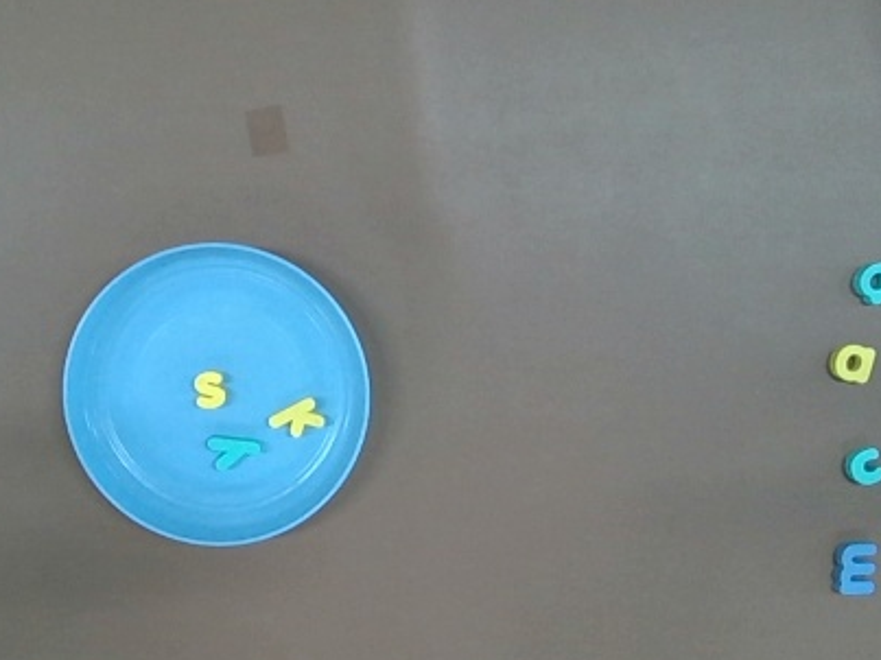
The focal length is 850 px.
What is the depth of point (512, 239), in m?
0.555
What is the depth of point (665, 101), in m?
0.542
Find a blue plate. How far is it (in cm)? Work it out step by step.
Location: (193, 352)
Endpoints: (64, 394), (368, 394)
Size in pixels = 368 − 64 = 304 px
True size ≈ 19.7 cm
Depth = focal length × true size ÷ size in pixels = 850 × 19.7 ÷ 304 = 55.1 cm
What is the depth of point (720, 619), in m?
0.593
